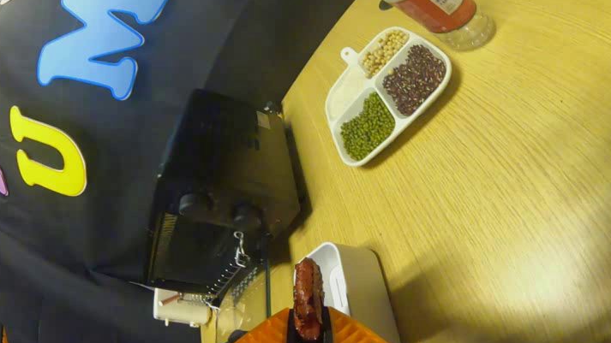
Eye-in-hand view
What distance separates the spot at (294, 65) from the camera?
50.2 centimeters
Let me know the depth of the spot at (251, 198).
30.4 centimeters
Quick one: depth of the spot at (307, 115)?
43.0 centimeters
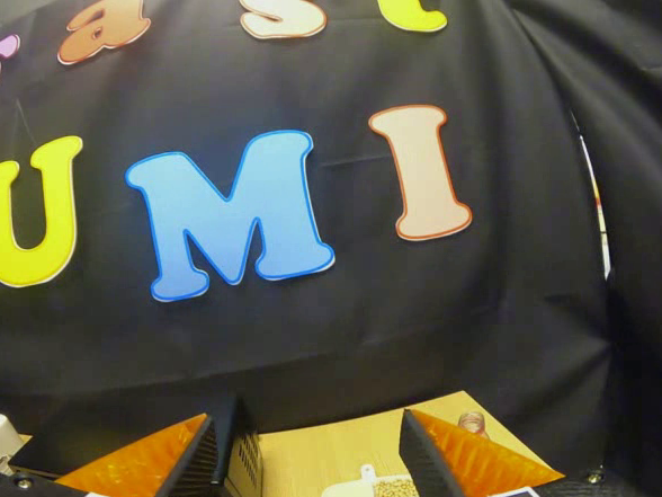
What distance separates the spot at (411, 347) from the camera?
65.9 centimeters
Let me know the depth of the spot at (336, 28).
64.1 centimeters
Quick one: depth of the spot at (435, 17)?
67.5 centimeters
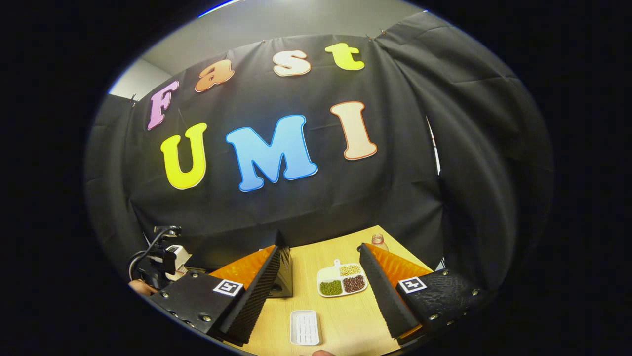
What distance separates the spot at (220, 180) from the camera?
58.0 centimeters
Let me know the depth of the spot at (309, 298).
35.9 centimeters
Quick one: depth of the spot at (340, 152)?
64.2 centimeters
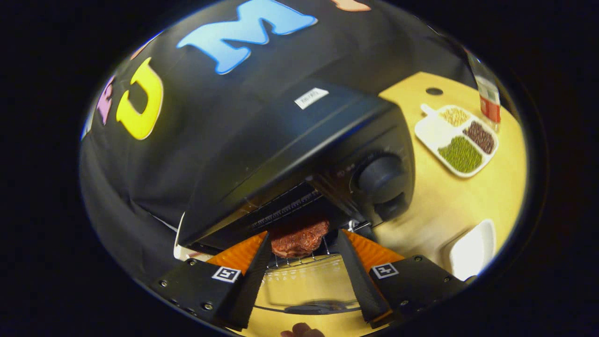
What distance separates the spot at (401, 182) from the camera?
8.5 centimeters
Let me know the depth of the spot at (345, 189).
9.9 centimeters
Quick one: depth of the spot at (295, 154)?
8.4 centimeters
